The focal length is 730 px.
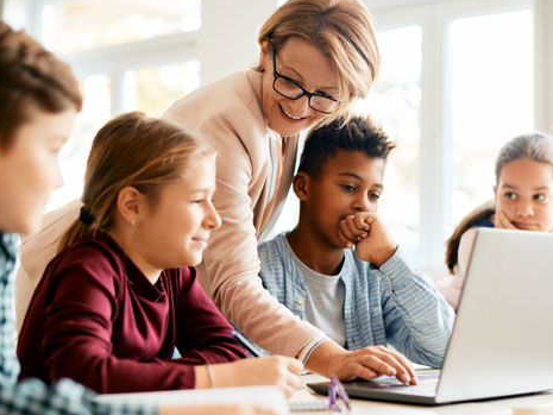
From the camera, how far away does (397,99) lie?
3962mm

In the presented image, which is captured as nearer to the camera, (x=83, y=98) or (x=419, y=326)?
(x=83, y=98)

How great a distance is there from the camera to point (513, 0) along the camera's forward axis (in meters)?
3.62

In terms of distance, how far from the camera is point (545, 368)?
120 cm

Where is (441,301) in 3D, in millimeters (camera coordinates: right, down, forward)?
(377, 215, 1657)

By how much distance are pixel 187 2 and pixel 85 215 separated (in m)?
3.97

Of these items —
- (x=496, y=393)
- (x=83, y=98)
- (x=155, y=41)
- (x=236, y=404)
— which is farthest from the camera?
(x=155, y=41)

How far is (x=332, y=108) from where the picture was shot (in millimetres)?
1545

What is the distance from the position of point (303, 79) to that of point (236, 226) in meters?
0.34

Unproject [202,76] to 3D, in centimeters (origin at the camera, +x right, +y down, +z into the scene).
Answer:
(-44, -78, 436)

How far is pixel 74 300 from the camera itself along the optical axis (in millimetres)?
1057

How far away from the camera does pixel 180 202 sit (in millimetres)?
1231

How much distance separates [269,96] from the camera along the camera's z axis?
158 cm

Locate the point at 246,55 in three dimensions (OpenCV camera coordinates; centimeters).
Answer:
(-17, -88, 421)

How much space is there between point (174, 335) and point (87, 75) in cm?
453

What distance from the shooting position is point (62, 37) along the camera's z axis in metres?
5.72

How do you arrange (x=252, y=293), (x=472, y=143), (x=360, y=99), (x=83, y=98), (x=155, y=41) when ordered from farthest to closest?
(x=155, y=41)
(x=472, y=143)
(x=360, y=99)
(x=252, y=293)
(x=83, y=98)

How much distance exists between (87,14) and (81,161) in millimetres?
1134

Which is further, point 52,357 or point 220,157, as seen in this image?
point 220,157

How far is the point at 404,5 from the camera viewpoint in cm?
398

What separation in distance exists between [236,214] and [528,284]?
1.92ft

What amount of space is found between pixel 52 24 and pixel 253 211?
4640mm

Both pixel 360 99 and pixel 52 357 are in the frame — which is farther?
pixel 360 99
